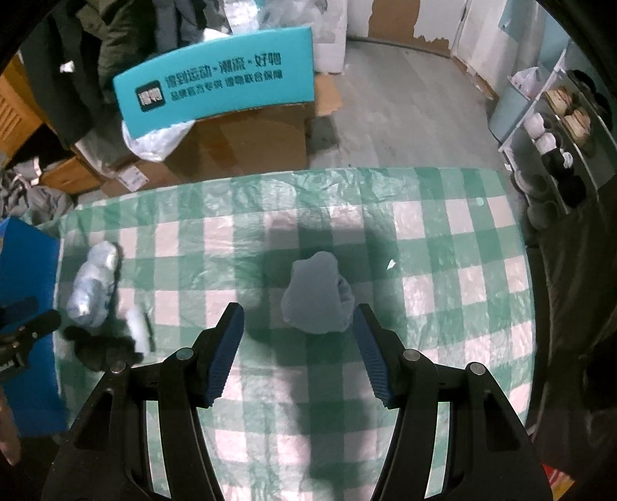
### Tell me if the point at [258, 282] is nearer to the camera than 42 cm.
yes

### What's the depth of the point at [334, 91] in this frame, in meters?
0.447 m

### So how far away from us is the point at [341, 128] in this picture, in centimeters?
71.6 cm

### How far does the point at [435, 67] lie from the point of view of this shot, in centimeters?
87.6 cm

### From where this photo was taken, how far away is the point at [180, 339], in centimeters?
19.6 cm

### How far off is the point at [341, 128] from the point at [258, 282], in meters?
0.692 m

